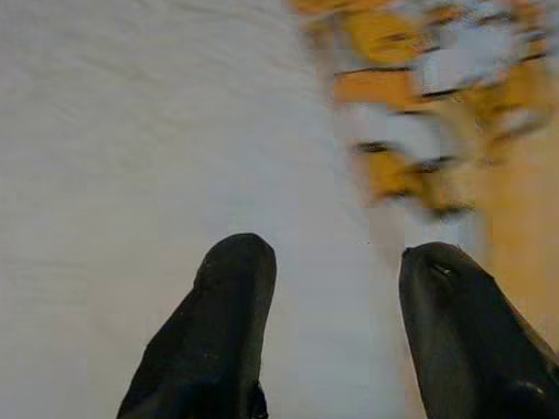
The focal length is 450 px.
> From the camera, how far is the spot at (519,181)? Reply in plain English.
35.3 centimetres or so.
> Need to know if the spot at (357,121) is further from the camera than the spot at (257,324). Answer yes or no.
Yes
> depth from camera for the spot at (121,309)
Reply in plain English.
I'd estimate 32.0 centimetres.
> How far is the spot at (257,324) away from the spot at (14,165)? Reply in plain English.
The distance is about 45.9 centimetres.
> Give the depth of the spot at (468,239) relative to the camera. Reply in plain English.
Estimated at 32.5 centimetres.
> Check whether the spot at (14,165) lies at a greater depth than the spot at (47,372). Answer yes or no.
Yes
